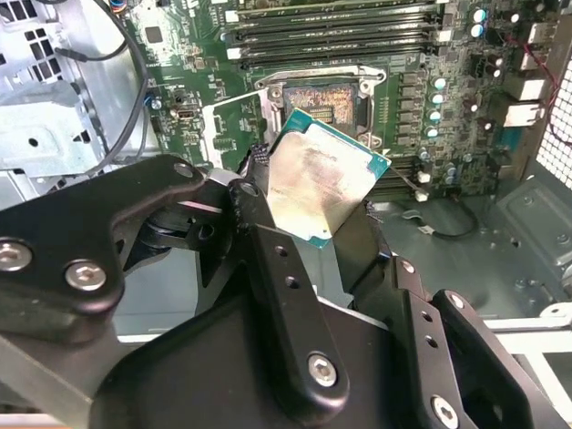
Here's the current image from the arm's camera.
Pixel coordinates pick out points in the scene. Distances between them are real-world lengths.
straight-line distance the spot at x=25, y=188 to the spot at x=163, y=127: 4.4 inches
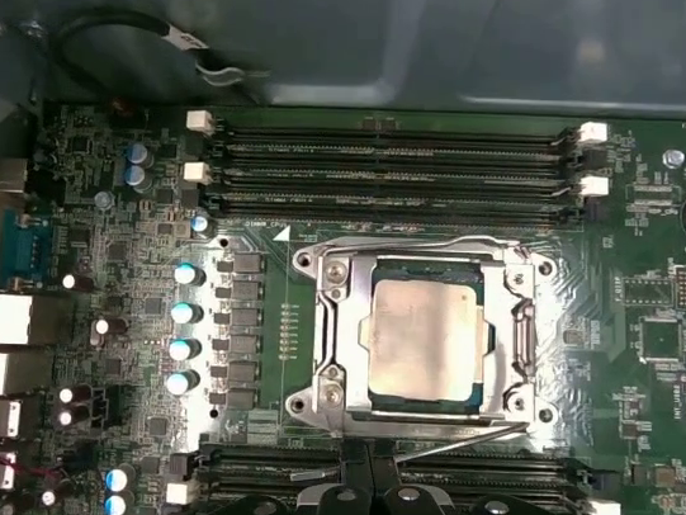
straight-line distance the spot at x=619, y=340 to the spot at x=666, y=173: 2.8 inches
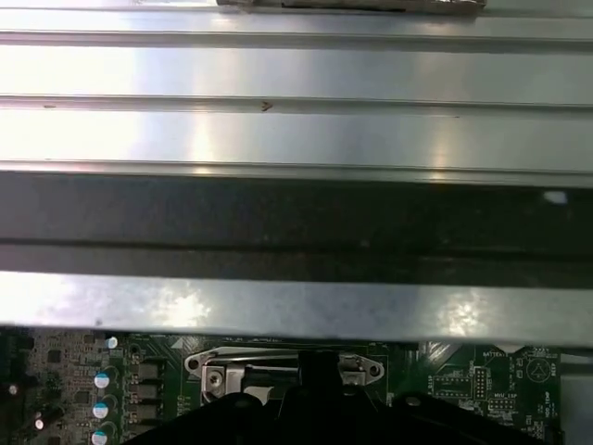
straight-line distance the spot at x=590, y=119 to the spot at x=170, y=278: 10.8 inches
